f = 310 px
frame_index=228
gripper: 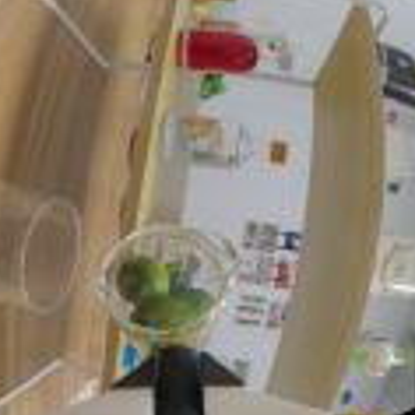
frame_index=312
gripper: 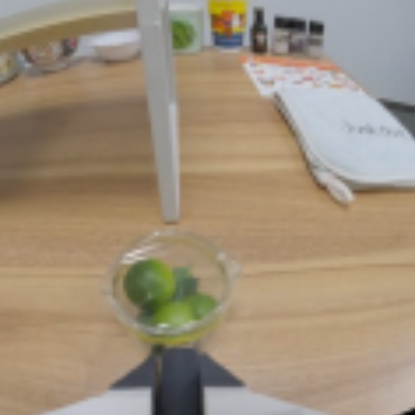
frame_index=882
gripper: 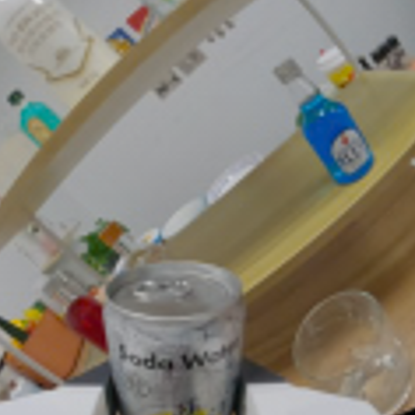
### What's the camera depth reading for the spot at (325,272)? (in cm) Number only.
38.9

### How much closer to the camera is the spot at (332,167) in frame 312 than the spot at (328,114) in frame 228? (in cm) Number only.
5.7

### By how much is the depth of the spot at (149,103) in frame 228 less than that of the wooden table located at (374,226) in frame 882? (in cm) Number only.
16.9

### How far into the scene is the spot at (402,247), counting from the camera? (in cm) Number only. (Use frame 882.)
31.3

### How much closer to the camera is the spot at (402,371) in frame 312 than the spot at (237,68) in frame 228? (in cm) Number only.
9.3

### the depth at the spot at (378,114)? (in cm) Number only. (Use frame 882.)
25.2

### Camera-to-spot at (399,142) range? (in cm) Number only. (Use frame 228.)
21.5

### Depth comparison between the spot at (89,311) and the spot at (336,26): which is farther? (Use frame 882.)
spot at (336,26)

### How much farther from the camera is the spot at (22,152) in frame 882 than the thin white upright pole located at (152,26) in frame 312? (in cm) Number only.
6.7

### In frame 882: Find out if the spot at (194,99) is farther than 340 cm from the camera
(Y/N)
N.

